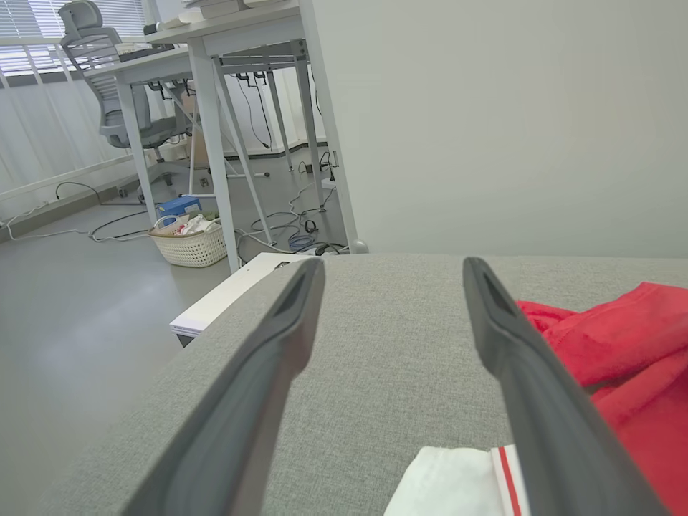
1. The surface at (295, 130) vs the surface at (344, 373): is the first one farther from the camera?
yes
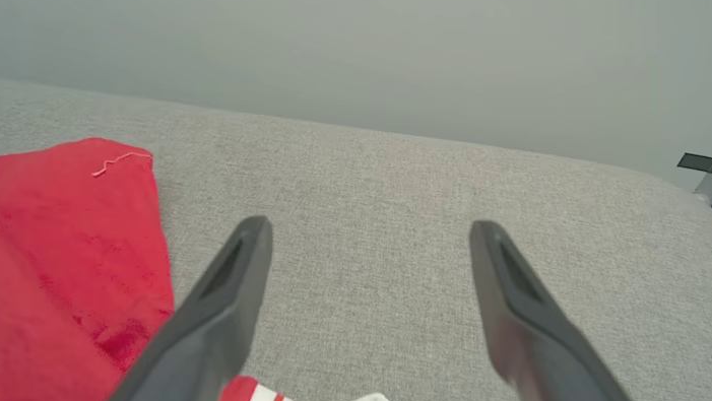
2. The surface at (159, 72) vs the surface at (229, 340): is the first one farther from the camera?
yes
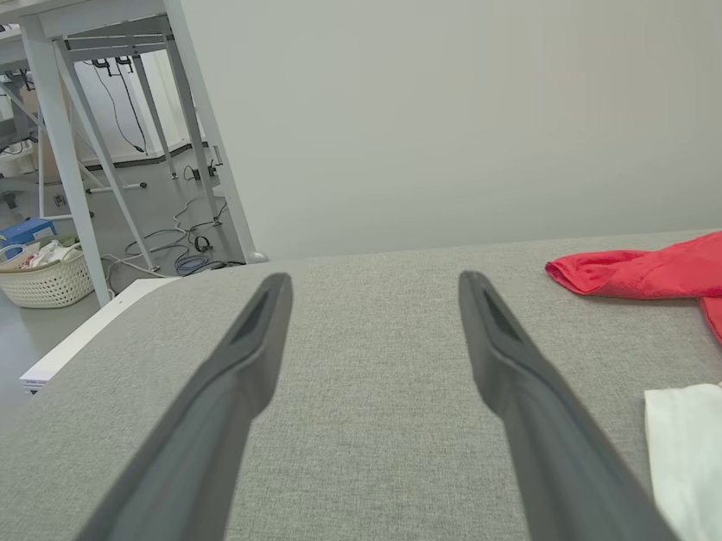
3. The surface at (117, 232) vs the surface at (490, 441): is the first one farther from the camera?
yes
